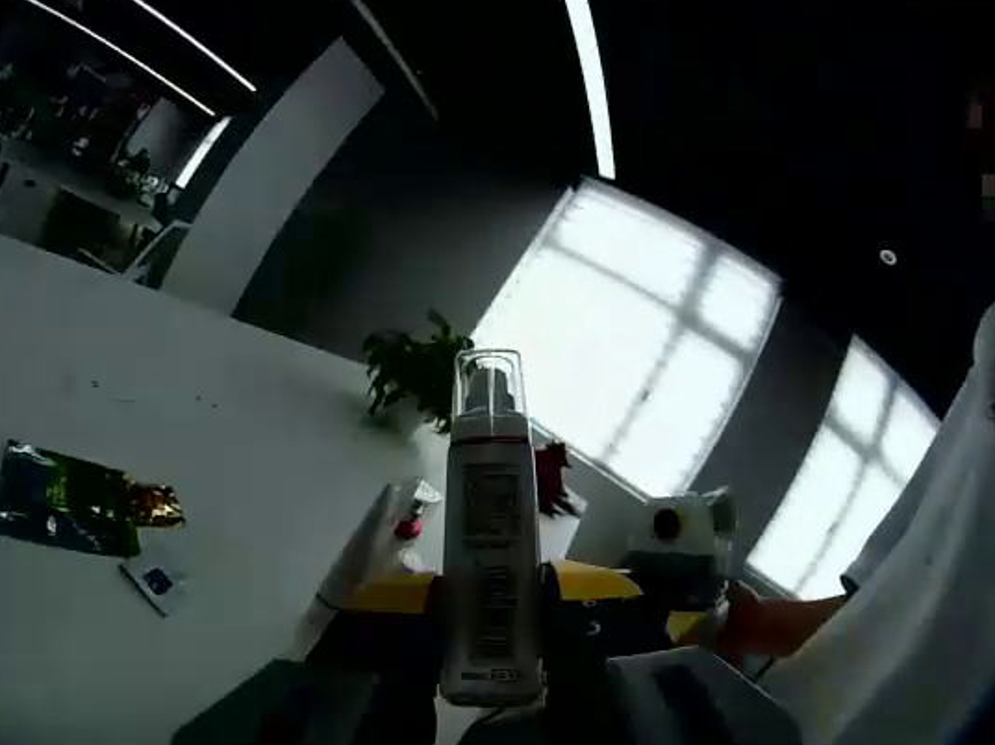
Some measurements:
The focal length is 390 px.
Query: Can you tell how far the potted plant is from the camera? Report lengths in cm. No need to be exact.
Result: 108
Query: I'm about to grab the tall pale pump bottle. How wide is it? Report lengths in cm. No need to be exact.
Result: 3
